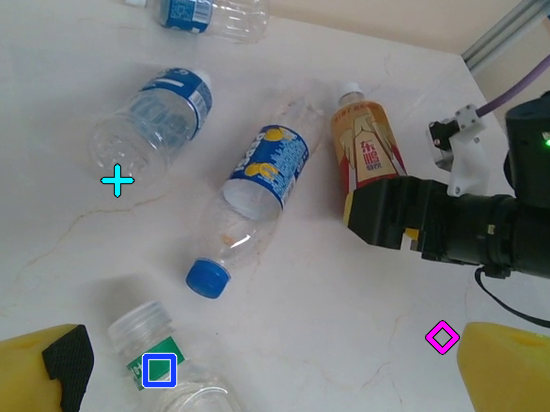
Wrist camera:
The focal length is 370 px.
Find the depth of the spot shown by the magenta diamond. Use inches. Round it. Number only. 16
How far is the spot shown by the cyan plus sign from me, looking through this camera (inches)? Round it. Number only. 12
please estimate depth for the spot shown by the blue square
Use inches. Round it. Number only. 9
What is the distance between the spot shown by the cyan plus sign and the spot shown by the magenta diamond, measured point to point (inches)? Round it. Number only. 15
